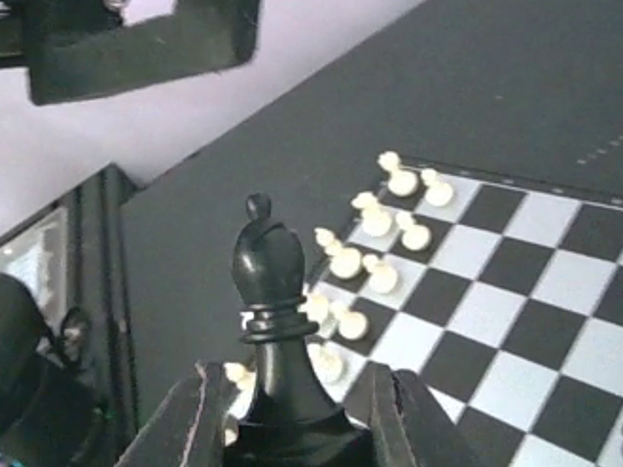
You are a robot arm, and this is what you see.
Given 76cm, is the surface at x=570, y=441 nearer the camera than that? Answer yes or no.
yes
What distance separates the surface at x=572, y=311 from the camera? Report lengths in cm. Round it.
36cm
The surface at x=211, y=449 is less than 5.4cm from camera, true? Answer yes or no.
no
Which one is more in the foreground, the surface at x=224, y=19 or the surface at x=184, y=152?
the surface at x=224, y=19
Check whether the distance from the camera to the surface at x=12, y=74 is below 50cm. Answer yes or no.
no
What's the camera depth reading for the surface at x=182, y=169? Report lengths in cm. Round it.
66cm
